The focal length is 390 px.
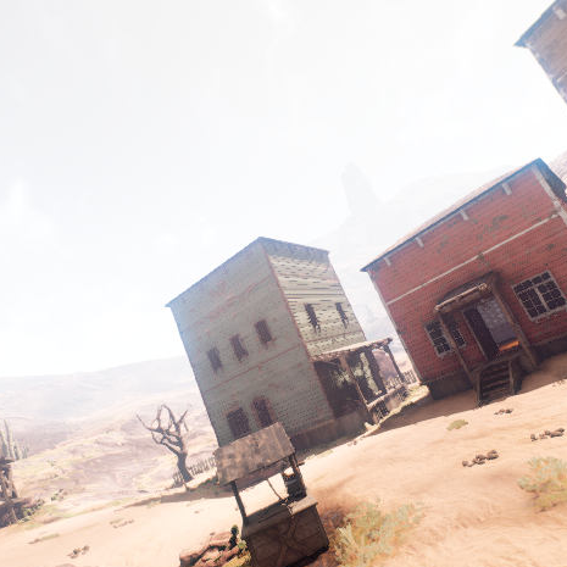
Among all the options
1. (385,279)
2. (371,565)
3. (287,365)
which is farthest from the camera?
(287,365)

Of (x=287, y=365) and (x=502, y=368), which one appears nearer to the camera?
(x=502, y=368)

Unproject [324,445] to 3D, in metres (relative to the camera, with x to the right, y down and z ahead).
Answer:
(2.05, 8.04, 18.79)

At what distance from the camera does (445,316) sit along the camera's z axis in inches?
621

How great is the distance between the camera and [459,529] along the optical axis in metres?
5.58

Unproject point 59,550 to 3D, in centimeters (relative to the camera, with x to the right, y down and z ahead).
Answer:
(-768, 918, 1299)

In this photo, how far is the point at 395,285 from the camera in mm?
18595

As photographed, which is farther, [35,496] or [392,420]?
[35,496]

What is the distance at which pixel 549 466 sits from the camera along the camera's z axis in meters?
5.78

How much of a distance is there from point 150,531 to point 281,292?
39.0ft

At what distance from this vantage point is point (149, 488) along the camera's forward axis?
33251 millimetres

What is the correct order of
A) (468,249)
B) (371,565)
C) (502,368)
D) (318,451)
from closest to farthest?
(371,565) → (502,368) → (468,249) → (318,451)

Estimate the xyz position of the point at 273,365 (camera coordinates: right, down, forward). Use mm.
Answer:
(-512, 4458, 20773)

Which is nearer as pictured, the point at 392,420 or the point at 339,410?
the point at 392,420

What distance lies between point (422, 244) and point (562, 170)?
59.8 meters

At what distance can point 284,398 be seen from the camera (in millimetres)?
20351

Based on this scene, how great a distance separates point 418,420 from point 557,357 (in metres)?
5.40

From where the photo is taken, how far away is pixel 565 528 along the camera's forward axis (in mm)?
4483

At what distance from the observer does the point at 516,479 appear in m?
6.29

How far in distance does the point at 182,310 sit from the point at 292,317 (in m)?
8.12

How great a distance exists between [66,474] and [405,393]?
30595mm

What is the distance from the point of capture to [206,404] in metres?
23.3

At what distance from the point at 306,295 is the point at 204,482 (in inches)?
507
